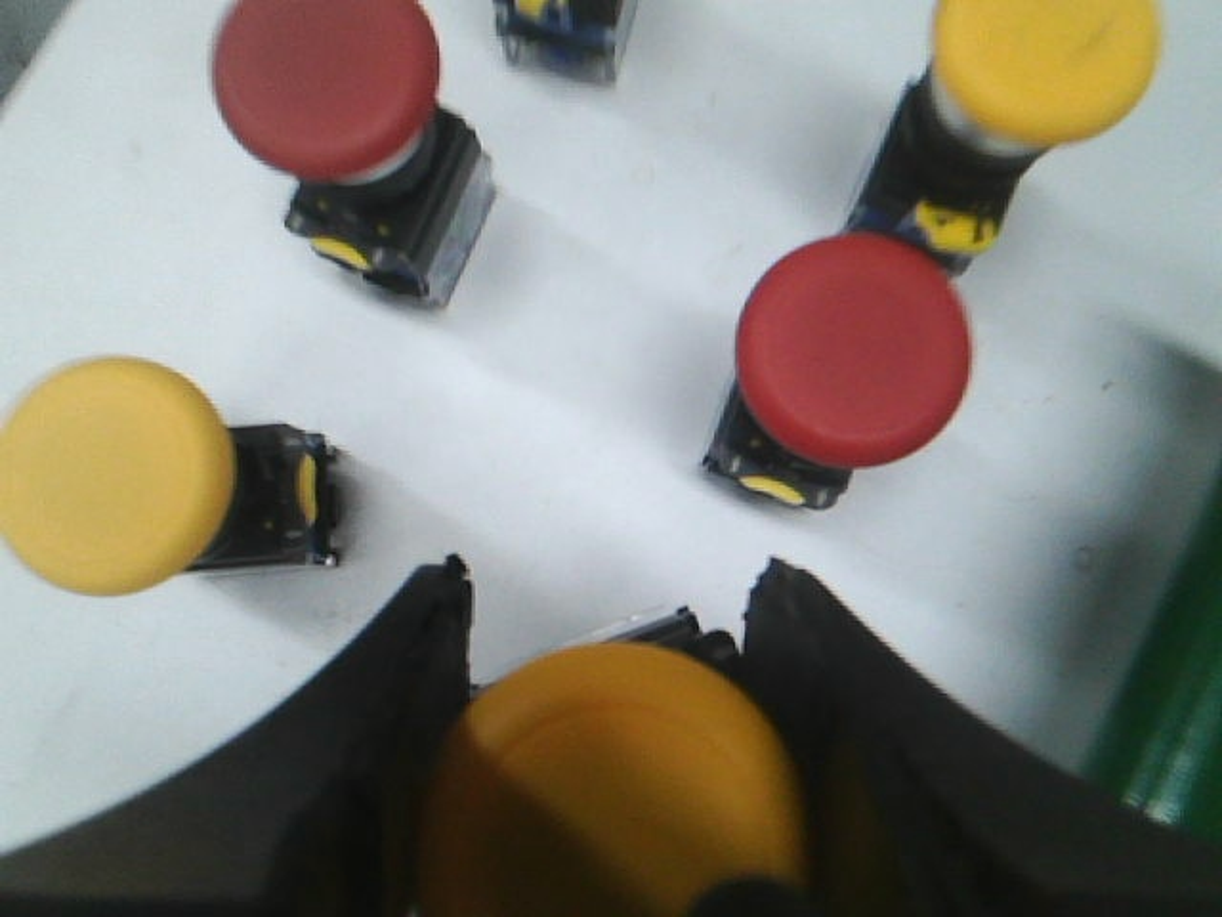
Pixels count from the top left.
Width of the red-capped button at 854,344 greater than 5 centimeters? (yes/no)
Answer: No.
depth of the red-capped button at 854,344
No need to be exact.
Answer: The red-capped button at 854,344 sits about 15 centimeters away.
